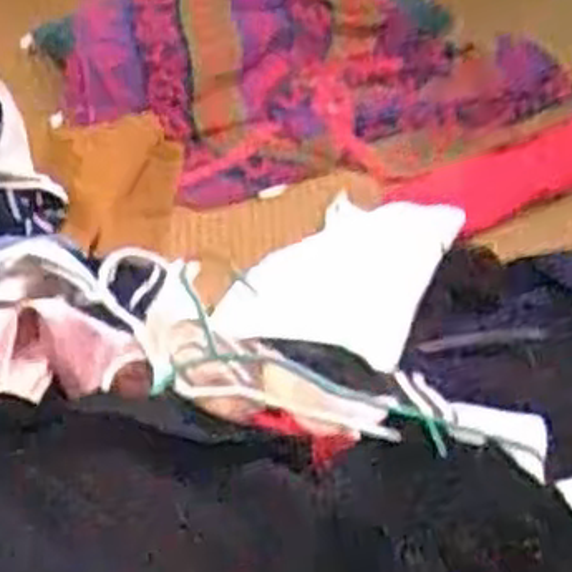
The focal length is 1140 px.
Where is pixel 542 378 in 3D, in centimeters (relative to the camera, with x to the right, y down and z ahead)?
(22.3, 8.2, 103.9)

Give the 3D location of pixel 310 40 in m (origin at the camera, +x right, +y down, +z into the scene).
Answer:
(0.028, -0.302, 1.447)

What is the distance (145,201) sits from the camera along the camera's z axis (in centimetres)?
119.8

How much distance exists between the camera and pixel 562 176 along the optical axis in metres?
1.315

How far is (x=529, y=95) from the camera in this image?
1.439 metres

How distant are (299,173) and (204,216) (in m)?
0.132

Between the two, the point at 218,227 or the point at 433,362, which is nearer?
the point at 433,362

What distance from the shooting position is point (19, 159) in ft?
3.656

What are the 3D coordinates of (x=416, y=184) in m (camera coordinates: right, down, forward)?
(0.139, -0.109, 1.278)

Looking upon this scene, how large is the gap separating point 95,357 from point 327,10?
2.936 ft

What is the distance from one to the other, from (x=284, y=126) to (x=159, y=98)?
0.552ft

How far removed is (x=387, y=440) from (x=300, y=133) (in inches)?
25.17

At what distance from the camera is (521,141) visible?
4.449 ft

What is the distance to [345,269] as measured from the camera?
1054mm

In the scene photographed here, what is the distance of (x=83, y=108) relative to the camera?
53.54 inches

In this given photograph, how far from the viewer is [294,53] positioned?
1427mm

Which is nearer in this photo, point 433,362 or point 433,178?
point 433,362

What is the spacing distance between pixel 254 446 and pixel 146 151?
0.664 meters

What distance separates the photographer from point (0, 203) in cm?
105.0

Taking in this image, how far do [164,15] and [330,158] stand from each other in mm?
291
